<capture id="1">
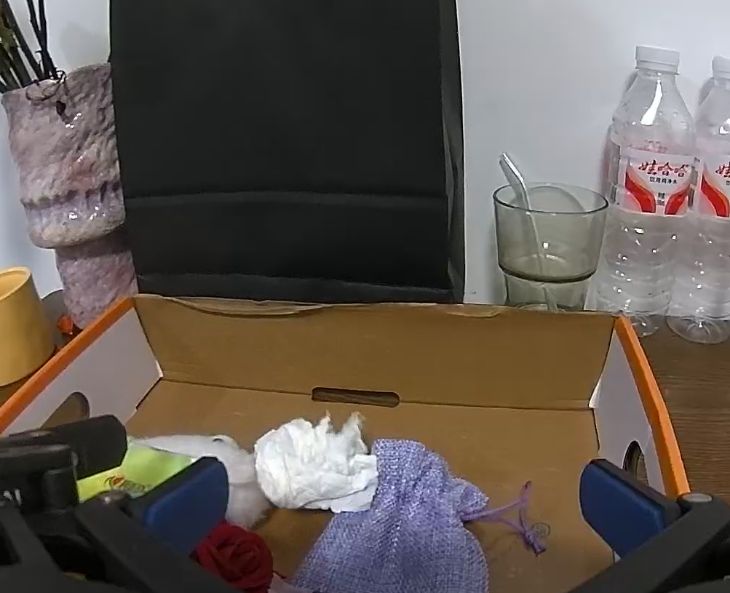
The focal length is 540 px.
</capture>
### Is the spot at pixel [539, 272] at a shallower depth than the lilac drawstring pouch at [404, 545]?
no

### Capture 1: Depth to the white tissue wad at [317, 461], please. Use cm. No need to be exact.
about 25 cm

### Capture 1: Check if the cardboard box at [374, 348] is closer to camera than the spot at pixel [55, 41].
yes

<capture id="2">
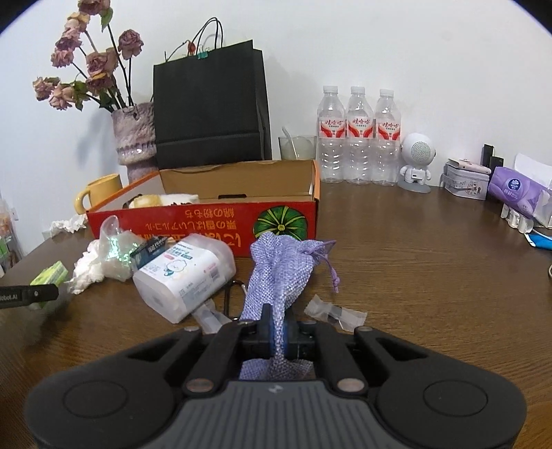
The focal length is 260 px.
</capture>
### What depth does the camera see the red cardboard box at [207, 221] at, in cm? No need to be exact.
about 28 cm

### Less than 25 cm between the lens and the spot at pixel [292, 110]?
no

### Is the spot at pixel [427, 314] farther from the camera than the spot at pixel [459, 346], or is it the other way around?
the spot at pixel [427, 314]

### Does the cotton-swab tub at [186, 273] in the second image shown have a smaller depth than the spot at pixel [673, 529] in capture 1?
no

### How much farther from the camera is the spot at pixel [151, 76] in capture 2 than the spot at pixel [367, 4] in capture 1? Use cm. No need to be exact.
24 cm

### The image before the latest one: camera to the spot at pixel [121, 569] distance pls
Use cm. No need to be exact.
about 7 cm

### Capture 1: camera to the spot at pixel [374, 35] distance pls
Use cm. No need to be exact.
about 30 cm

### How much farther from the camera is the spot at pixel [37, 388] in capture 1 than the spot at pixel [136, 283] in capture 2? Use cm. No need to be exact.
5 cm

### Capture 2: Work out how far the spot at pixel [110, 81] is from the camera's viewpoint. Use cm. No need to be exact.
about 39 cm

